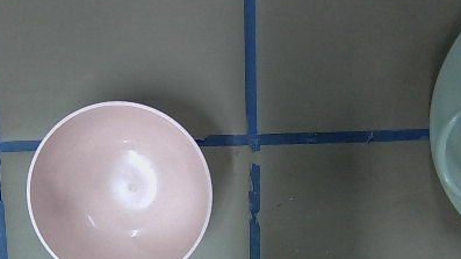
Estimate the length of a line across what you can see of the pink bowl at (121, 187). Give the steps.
True size ≈ 14.6 cm
Edge pixels: (27, 193), (211, 193)
Size in the image = 211 - 27 = 184 px
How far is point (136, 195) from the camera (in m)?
0.487
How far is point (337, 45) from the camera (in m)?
0.470
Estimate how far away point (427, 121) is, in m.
0.476
